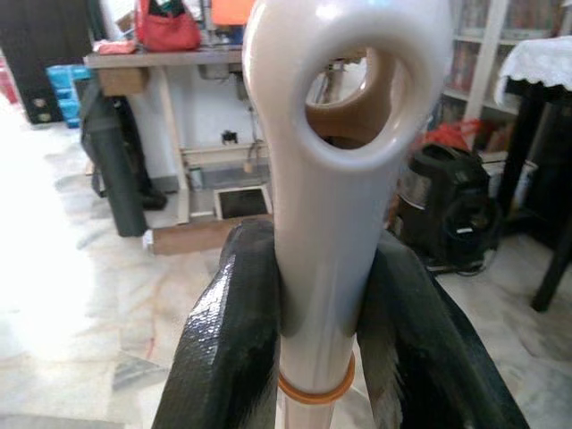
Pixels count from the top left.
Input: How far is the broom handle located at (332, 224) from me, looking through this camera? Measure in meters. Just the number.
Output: 0.062
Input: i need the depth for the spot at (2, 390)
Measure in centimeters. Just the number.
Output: 91.9
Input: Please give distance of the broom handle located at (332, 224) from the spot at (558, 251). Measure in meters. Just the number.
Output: 1.206
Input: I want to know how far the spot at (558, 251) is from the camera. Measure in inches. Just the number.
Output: 39.7
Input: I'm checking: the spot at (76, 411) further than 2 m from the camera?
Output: No
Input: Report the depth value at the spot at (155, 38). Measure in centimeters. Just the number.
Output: 119.2
